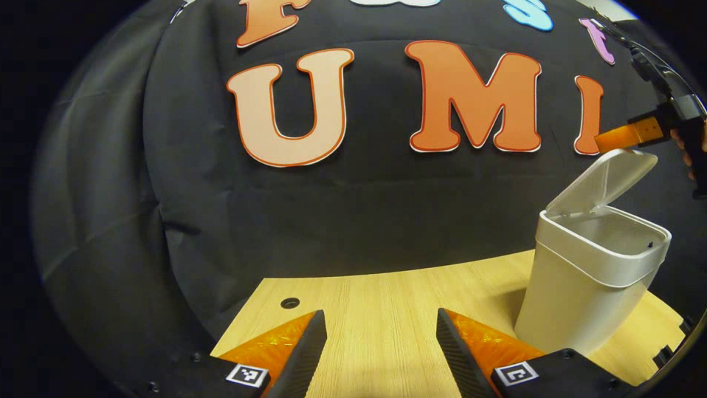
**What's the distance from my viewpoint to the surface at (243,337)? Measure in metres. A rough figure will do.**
0.20 m

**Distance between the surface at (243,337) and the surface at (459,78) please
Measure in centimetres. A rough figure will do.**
40 cm

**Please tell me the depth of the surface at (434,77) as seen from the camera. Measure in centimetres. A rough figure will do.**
21 cm

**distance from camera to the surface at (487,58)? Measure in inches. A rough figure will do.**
7 in

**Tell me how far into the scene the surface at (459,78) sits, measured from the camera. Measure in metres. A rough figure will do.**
0.20 m

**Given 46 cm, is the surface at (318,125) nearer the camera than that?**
Yep

